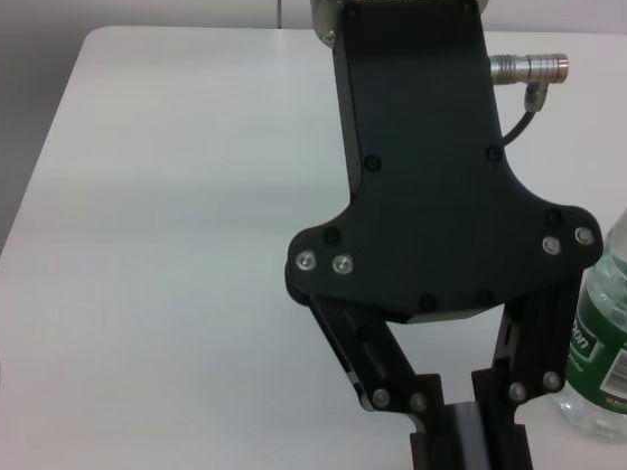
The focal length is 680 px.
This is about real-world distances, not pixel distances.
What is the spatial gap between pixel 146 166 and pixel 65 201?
67 millimetres

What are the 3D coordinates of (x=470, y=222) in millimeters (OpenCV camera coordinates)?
(44, -4, 191)

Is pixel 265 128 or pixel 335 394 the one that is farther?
pixel 265 128

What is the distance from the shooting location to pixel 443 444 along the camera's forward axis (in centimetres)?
18.7

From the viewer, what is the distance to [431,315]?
0.19 m

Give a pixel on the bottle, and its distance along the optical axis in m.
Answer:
[624, 339], 0.313 m

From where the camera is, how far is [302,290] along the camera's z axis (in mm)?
183

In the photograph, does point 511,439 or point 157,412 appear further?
point 157,412

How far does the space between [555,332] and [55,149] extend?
0.45 metres

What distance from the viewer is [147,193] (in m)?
0.50

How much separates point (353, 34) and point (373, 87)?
1.9 cm

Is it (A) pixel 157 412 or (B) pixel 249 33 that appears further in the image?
(B) pixel 249 33

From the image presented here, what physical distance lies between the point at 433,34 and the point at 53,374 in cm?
28.1

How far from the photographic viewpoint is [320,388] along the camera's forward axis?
1.235 ft

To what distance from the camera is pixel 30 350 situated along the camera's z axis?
0.39 meters

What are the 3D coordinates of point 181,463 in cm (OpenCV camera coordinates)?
(-6.5, 11.4, 33.9)

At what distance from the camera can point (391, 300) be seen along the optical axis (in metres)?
0.18

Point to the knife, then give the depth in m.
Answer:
(475,444), 0.189 m

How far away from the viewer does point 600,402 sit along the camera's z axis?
0.34 meters
